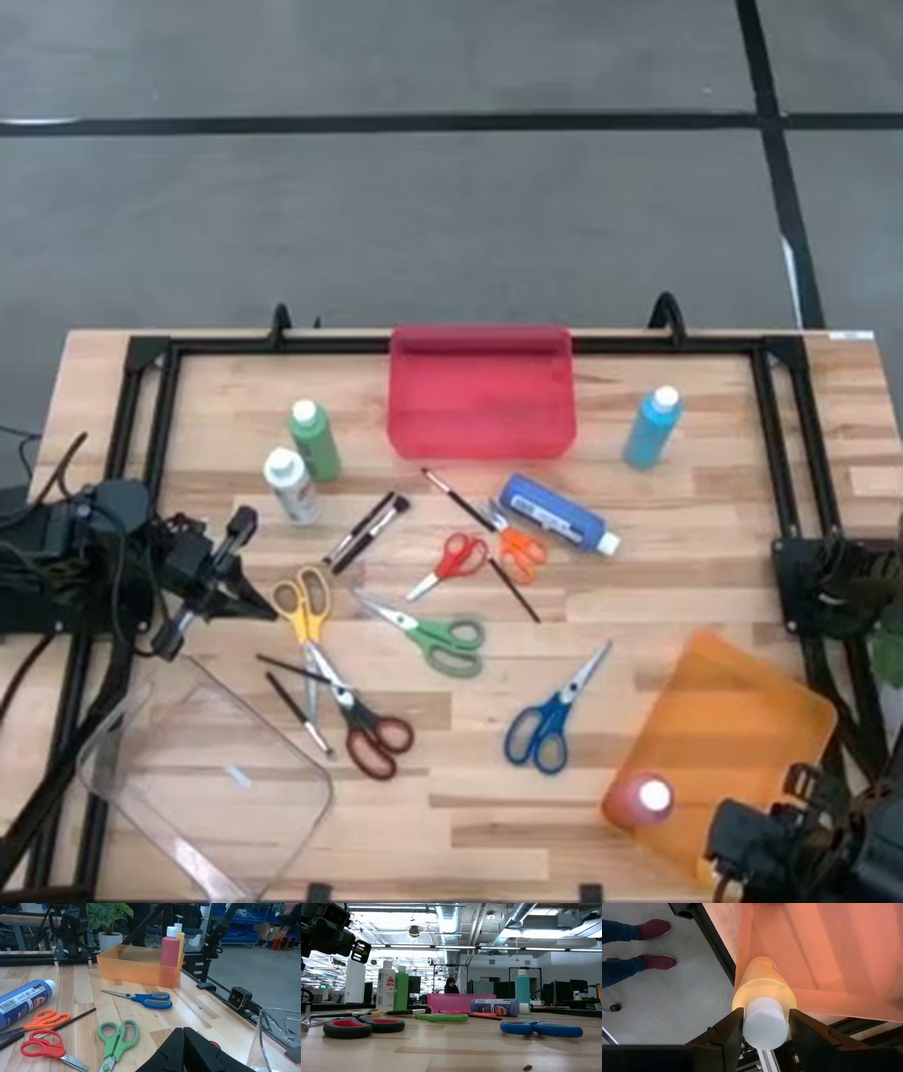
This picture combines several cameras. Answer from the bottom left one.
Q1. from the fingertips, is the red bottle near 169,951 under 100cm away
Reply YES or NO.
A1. YES

